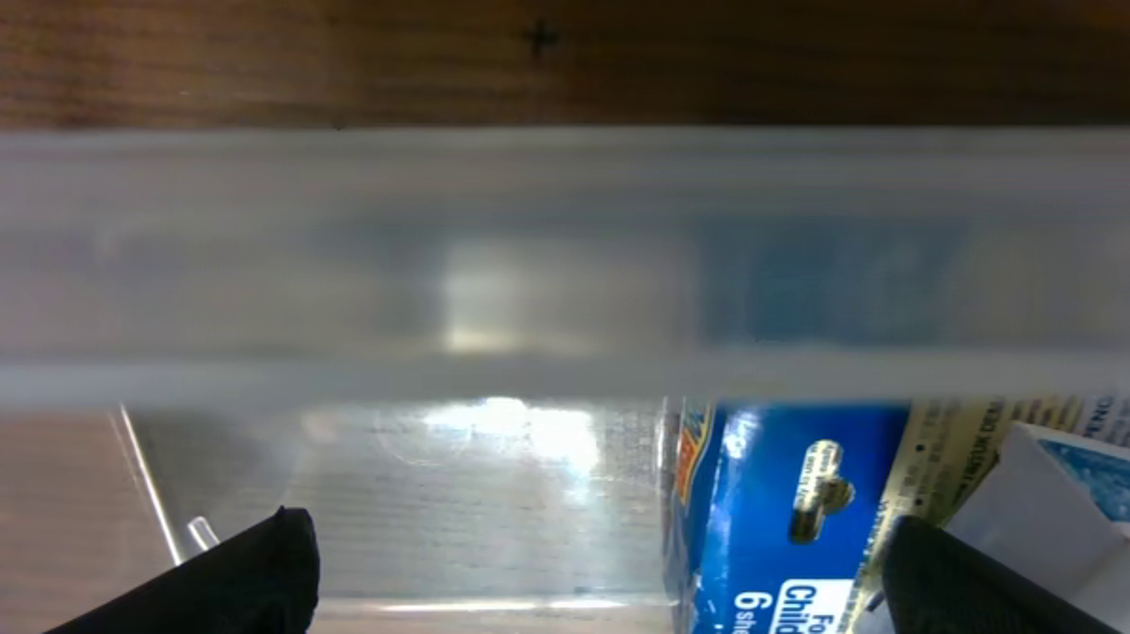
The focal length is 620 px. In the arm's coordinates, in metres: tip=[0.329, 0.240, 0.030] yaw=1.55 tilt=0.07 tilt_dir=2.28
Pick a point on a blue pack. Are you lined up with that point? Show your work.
Blue pack: at (784, 466)
Spot straight below the gripper: (590, 426)
Error right in the image ~ 0.033 m
Error up in the image ~ 0.008 m (measured in the arm's xy plane; from this camera angle, the point appears below the landing spot)
Image right, in the arm's axes = (cos(yaw), sin(yaw)) = (cos(1.55), sin(1.55)) = (0.021, 1.000)
Image up, in the arm's axes = (-sin(yaw), cos(yaw)) = (-1.000, 0.021)
Move = error right * image right + error up * image up = 0.033 * (0.021, 1.000) + 0.008 * (-1.000, 0.021) = (-0.007, 0.033) m
Target = tip + move = (0.329, 0.240) + (-0.007, 0.033) = (0.322, 0.273) m
Distance to move = sqrt((-0.007)**2 + 0.033**2) = 0.034 m
Lined up (within 0.02 m)? 0.034 >= 0.02, so no
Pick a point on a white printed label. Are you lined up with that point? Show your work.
White printed label: at (805, 623)
Spot straight below the gripper: (590, 426)
Error right in the image ~ 0.041 m
Error up in the image ~ -0.030 m
Image right, in the arm's axes = (cos(yaw), sin(yaw)) = (cos(1.55), sin(1.55)) = (0.021, 1.000)
Image up, in the arm's axes = (-sin(yaw), cos(yaw)) = (-1.000, 0.021)
Move = error right * image right + error up * image up = 0.041 * (0.021, 1.000) + (-0.030) * (-1.000, 0.021) = (0.031, 0.040) m
Target = tip + move = (0.329, 0.240) + (0.031, 0.040) = (0.360, 0.280) m
Distance to move = sqrt(0.031**2 + 0.040**2) = 0.051 m
Lined up (within 0.02 m)? 0.051 >= 0.02, so no
